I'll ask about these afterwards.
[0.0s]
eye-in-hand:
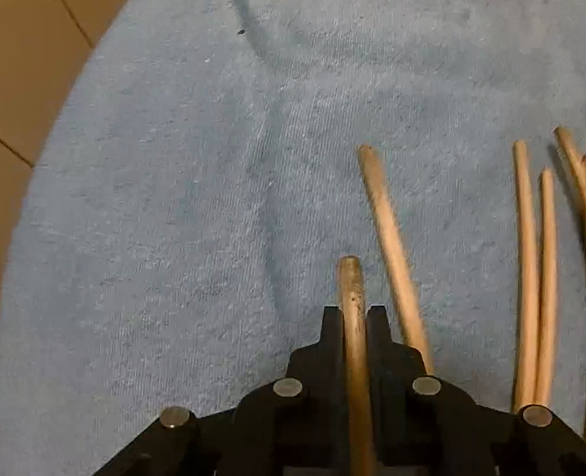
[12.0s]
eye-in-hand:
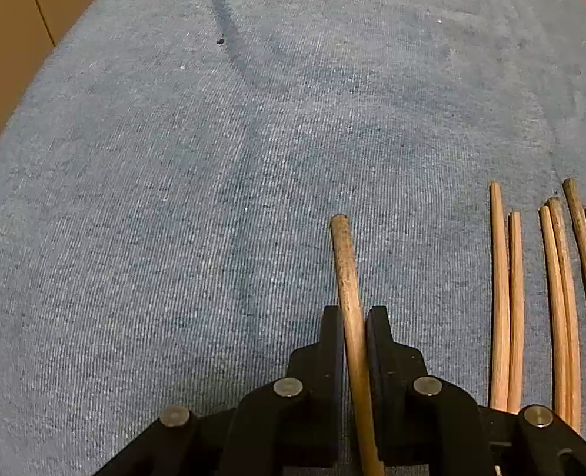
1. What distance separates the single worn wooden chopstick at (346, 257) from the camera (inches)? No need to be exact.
Maybe 5 inches.
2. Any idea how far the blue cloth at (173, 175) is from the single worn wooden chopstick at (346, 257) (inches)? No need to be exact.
Somewhere around 3 inches.
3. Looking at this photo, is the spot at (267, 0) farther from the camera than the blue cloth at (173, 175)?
yes
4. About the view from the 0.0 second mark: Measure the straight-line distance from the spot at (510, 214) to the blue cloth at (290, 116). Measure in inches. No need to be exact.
Around 4 inches.
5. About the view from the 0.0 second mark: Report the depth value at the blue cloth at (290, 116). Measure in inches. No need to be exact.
Approximately 6 inches.
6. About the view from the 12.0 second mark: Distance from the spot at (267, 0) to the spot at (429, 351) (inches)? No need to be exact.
Around 8 inches.
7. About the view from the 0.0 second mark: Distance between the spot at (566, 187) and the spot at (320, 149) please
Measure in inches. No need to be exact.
5 inches or so.
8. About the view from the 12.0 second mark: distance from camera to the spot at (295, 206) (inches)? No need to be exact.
That's 6 inches.
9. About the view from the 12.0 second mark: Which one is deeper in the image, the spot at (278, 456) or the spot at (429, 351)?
The spot at (429, 351) sits farther back.
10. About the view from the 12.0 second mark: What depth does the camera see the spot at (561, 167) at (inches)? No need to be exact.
6 inches.
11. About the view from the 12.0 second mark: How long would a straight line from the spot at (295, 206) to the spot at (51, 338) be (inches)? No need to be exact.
It's about 4 inches.
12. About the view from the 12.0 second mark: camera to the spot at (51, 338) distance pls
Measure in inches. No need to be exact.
The spot at (51, 338) sits about 5 inches away.
